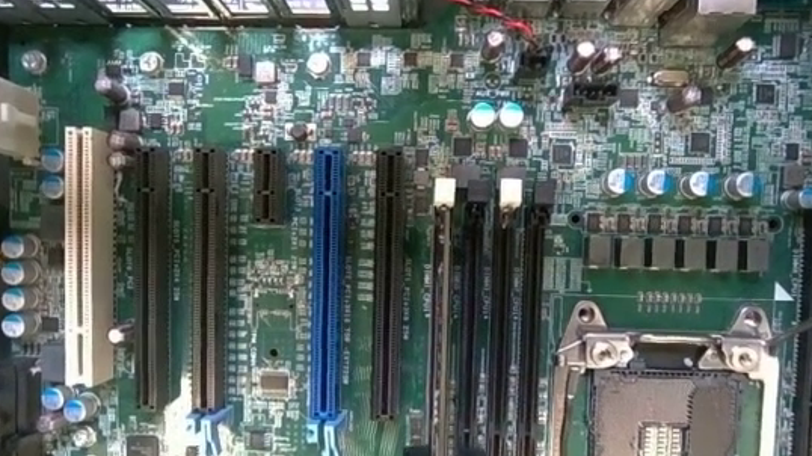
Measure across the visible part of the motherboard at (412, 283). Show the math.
Actual span ≈ 26.8 cm
Edges: (26, 308), (800, 258)
Apparent span = √((800 - 26)² + (308 - 258)²) = 776 px
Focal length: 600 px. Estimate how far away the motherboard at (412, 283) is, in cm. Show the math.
Depth = focal length × actual span / apparent span = 600 × 26.8 / 776 = 20.7 cm
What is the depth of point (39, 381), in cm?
20.7
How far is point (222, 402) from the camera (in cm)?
21.0
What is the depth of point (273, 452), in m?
0.211
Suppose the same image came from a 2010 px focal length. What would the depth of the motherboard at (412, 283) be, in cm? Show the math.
Depth = focal length × actual span / apparent span = 2010 × 26.8 / 776 = 69.4 cm
